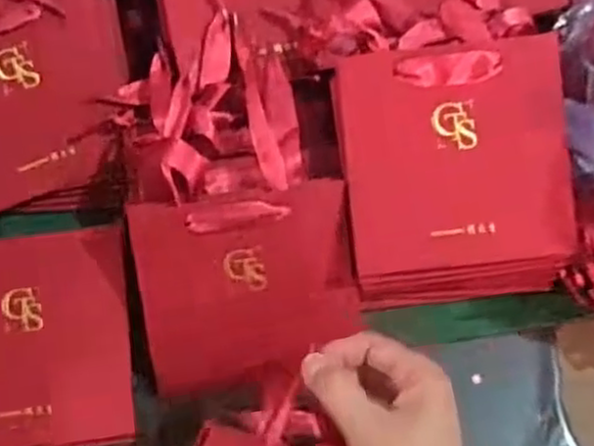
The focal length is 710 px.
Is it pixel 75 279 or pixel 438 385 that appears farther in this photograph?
pixel 75 279

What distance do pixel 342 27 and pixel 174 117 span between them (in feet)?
0.406

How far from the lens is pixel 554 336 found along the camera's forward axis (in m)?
0.536

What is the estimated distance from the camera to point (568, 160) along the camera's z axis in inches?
18.23

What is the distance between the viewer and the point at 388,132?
447 mm

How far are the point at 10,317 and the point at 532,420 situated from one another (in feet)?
1.207

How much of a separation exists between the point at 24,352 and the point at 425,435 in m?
0.257

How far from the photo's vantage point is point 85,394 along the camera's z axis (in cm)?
46.1

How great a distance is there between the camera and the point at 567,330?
535mm

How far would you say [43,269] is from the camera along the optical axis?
1.539 feet

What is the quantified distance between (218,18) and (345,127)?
13.1cm

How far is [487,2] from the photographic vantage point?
51.3 centimetres

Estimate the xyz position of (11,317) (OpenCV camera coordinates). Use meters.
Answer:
(-0.189, 0.062, 0.461)

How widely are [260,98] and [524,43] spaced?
17.0cm

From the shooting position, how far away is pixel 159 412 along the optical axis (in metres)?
0.462

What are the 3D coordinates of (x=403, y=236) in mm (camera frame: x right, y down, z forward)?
(67, 8, 461)

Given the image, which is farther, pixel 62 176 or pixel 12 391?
pixel 62 176

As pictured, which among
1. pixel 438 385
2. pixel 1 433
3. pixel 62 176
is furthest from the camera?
pixel 62 176

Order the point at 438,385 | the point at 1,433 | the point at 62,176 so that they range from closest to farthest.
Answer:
the point at 438,385, the point at 1,433, the point at 62,176

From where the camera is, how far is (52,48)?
19.04 inches

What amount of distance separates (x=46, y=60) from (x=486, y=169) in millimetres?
307

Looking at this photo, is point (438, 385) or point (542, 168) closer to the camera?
point (438, 385)

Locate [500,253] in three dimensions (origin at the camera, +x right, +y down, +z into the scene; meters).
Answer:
(0.128, 0.019, 0.468)
